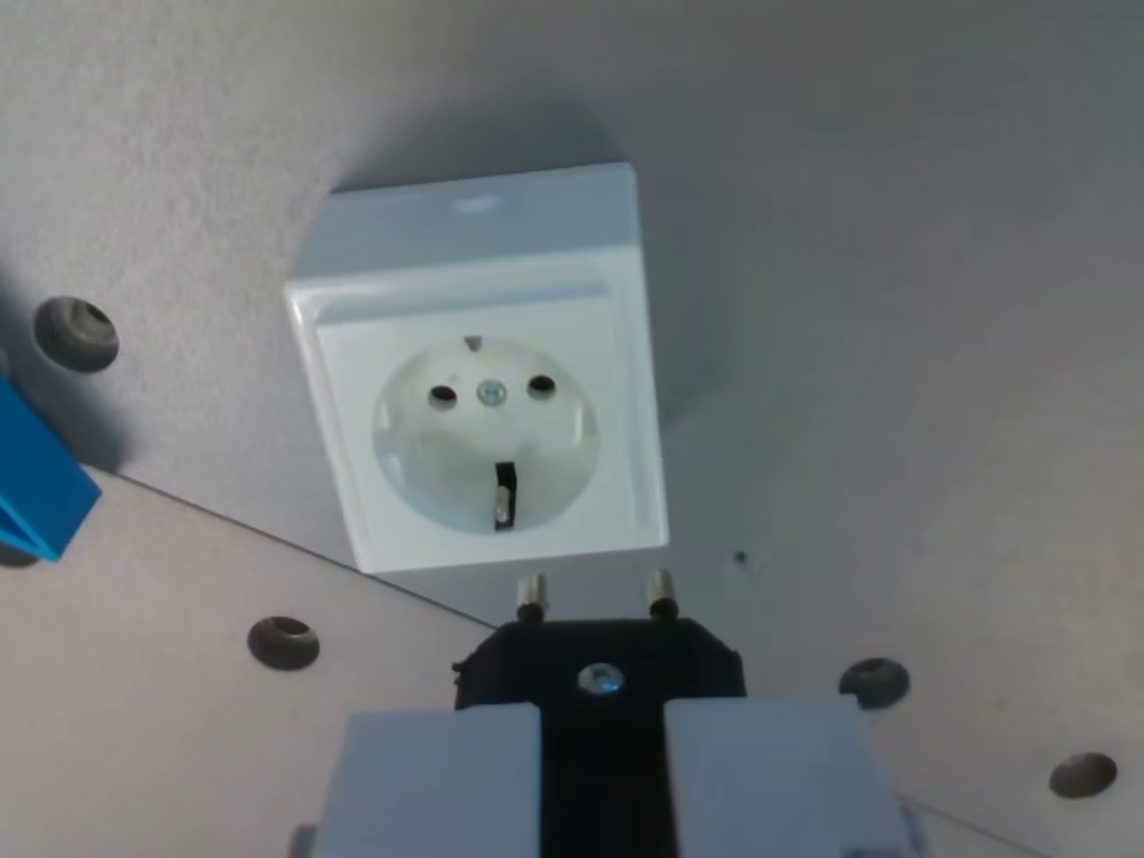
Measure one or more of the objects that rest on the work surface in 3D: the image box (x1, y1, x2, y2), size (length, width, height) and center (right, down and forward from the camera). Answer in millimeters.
white power socket: [286, 164, 669, 574], [60, 59, 52], [-15, -14, 211] mm

